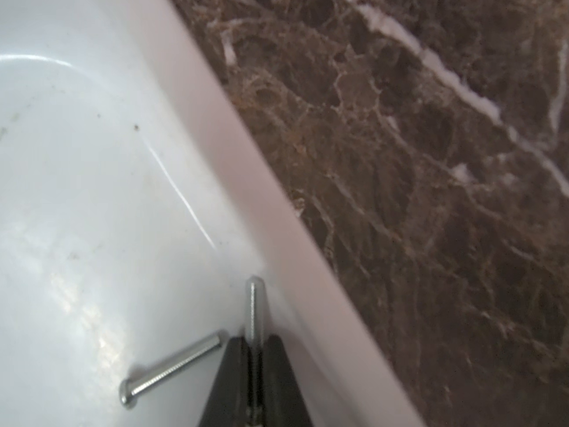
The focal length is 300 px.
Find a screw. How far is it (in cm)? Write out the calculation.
Position in the image: (131, 388)
Endpoints: (120, 399), (216, 332)
Size in pixels = √((216 − 120)² + (399 − 332)²) = 117 px
True size ≈ 3.5 cm
Distance = focal length × true size ÷ size in pixels = 300 × 3.5 ÷ 117 = 9.0 cm
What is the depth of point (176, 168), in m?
0.096
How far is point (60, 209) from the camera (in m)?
0.092
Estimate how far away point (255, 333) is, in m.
0.096
